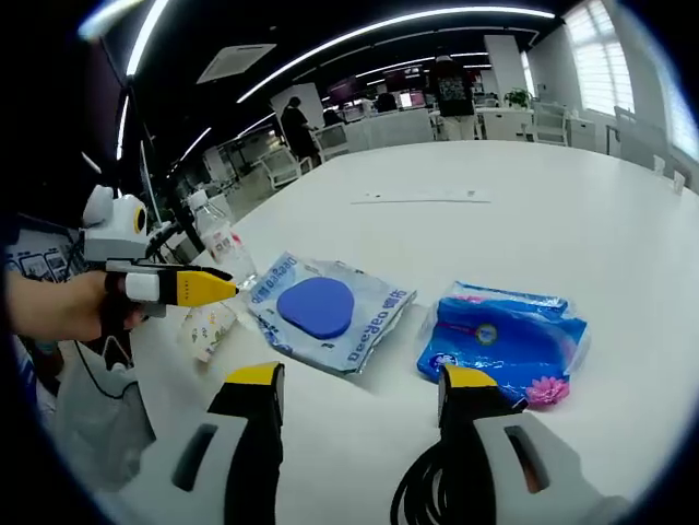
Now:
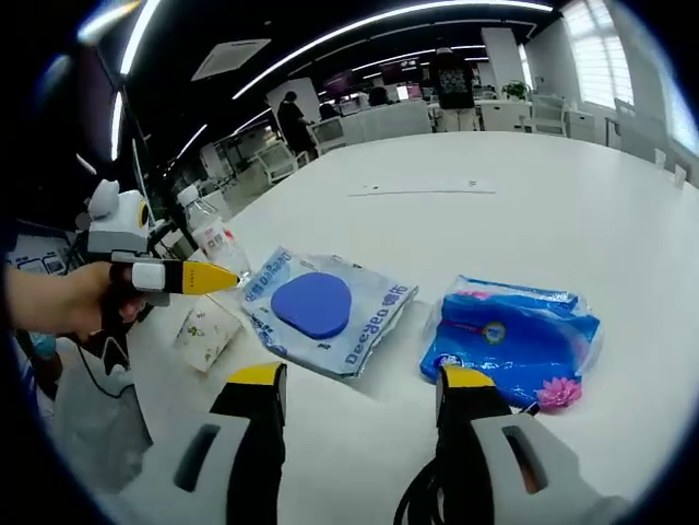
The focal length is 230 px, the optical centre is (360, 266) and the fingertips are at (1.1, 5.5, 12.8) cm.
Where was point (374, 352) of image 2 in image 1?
[375, 350]
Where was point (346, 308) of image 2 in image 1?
[349, 311]
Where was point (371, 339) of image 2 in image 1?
[372, 339]
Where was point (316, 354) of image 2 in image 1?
[320, 353]
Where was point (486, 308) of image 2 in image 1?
[480, 312]
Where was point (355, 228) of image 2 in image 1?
[358, 235]
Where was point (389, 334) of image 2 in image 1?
[389, 334]
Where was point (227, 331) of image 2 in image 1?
[233, 332]
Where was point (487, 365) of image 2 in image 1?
[480, 364]
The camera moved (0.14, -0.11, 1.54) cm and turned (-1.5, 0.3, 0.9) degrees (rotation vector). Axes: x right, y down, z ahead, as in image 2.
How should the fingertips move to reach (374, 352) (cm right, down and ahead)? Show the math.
Same point in image 1: (375, 350)
Lens distortion: small
Corrected for the turn = (375, 350) rotated by (1.5, -0.3, -0.9) degrees = (375, 343)
Disparity in y = 343 - 352 = -9 px, too small to triangulate
Estimated depth: about 18.7 cm
Right of the camera: about 1.2 cm
Down from the camera: about 7.4 cm
From the fingertips = (right, down, depth) - fingertips = (1.2, 7.4, 18.7) - (1.1, 5.5, 12.8) = (0.1, 1.9, 5.9) cm
Between the fingers? no
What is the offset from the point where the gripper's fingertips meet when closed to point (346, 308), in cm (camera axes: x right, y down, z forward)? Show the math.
Same point in image 1: (349, 311)
Lens distortion: small
Corrected for the turn = (349, 311) rotated by (1.5, -0.3, -0.9) degrees = (349, 305)
Disparity in x = 349 - 346 = 3 px, too small to triangulate
Estimated depth: about 22.1 cm
Right of the camera: about -1.3 cm
Down from the camera: about 4.2 cm
From the fingertips = (right, down, depth) - fingertips = (-1.3, 4.2, 22.1) - (1.1, 5.5, 12.8) = (-2.4, -1.3, 9.3) cm
Between the fingers? no
